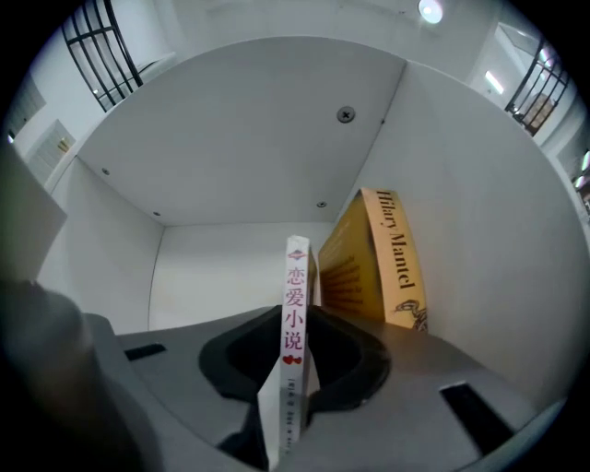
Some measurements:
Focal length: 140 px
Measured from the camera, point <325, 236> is 250 mm away.
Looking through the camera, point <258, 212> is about 229 mm away.
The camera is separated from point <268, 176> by 157 mm.
